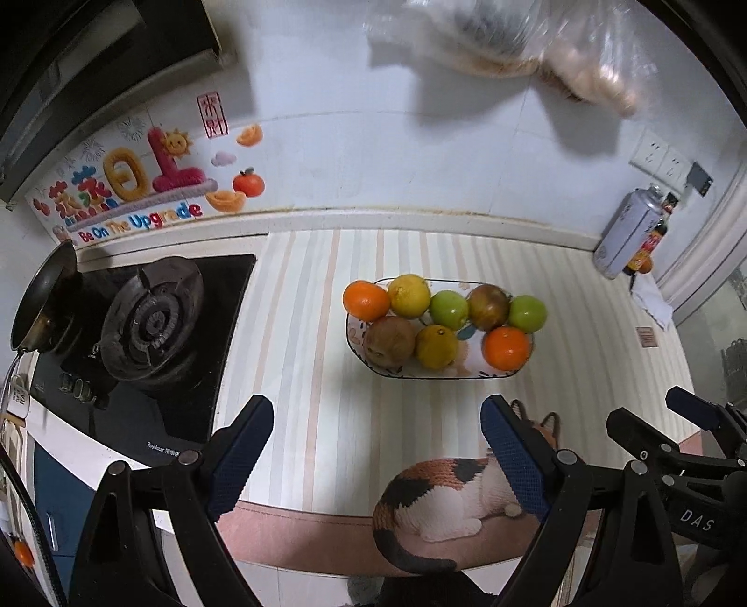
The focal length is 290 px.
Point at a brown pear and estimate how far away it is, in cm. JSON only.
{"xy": [390, 342], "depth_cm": 33.6}
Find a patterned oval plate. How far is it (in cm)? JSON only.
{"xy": [467, 372], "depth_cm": 36.2}
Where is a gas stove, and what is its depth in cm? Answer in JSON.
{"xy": [149, 321], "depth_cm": 39.3}
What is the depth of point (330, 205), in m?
0.489
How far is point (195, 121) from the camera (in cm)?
30.6
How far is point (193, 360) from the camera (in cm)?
37.8
